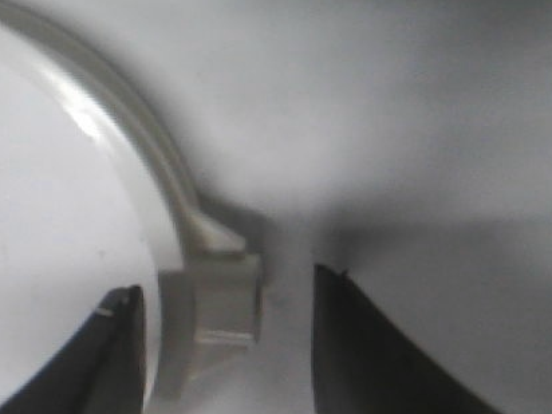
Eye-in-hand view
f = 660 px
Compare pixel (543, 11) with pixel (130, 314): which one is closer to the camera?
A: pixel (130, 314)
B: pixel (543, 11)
A
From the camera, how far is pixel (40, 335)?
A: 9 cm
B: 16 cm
B
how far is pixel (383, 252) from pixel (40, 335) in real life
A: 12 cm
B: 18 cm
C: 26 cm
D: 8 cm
D
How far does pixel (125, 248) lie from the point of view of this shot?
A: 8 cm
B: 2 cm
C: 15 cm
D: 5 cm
C
